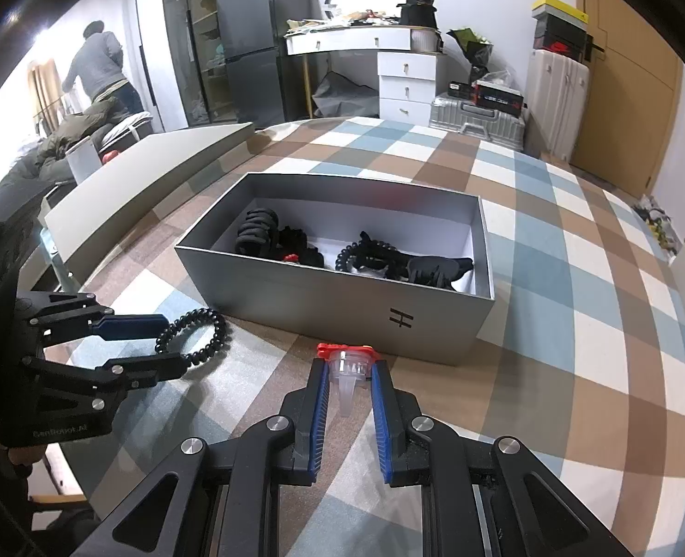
<question>What's the camera depth reading for pixel x=498, y=182?</question>
<answer>319 millimetres</answer>
<question>What's the range from the camera to pixel x=343, y=331?</question>
<answer>164 millimetres</answer>
<question>Please give distance of pixel x=291, y=311 from pixel x=498, y=182.</question>
<answer>316 millimetres</answer>
<question>How far back from the lens is pixel x=177, y=235?</question>
<answer>275 millimetres</answer>
<question>Given pixel x=496, y=157 and pixel x=291, y=311, return the one closer to the camera.</question>
<answer>pixel x=291, y=311</answer>
<question>Pixel x=527, y=340 is how far from the camera?</question>
<answer>166 millimetres</answer>
<question>Estimate how far from the lens pixel x=448, y=345 is.</question>
<answer>146 millimetres</answer>
<question>how far away is pixel x=496, y=157 from pixel x=527, y=340</question>
<answer>343 millimetres</answer>
